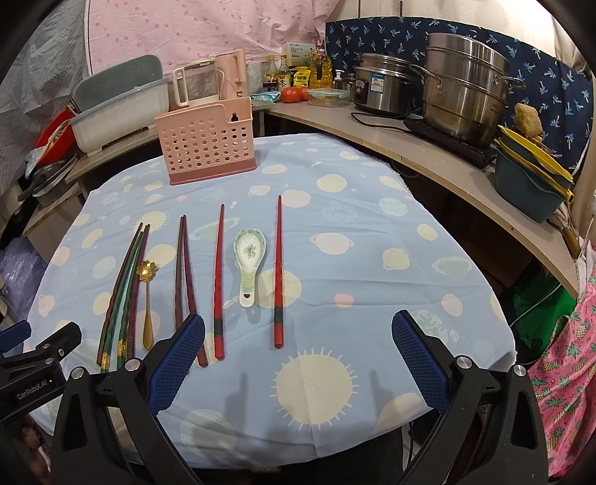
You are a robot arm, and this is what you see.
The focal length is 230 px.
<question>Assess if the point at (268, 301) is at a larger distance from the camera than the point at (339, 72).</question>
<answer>No</answer>
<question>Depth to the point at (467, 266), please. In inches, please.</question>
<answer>10.2 inches</answer>
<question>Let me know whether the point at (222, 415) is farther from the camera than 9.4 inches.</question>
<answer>No</answer>
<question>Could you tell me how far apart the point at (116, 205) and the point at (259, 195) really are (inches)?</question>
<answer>12.6 inches</answer>
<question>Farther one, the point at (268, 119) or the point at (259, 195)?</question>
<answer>The point at (268, 119)</answer>
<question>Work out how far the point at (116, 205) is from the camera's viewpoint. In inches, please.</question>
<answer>14.4 inches</answer>
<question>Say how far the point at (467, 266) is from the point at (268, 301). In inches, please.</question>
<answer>10.5 inches</answer>
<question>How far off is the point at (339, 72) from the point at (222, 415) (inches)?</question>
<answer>56.1 inches</answer>
